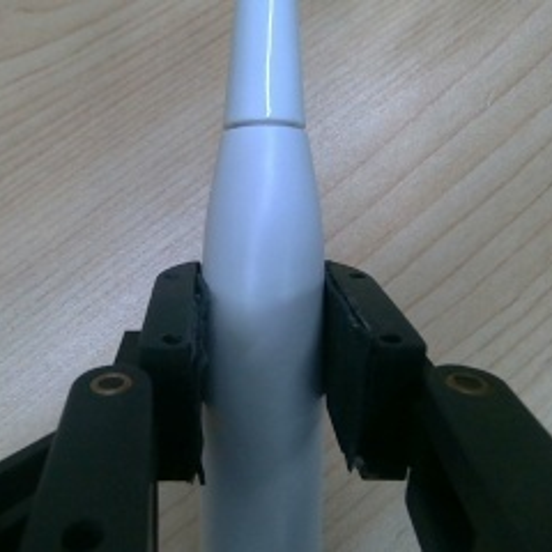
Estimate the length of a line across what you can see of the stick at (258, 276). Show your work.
True size ≈ 2.2 cm
Edges: (203, 276), (323, 276)
Size in the image = 323 − 203 = 120 px
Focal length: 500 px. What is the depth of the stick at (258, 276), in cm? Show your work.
Depth = focal length × true size / size in the image = 500 × 2.2 / 120 = 9.2 cm
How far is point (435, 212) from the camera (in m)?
0.14
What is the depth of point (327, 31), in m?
0.15
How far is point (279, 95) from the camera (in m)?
0.09
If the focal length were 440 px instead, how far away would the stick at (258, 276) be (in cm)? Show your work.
Depth = focal length × true size / size in the image = 440 × 2.2 / 120 = 8.1 cm
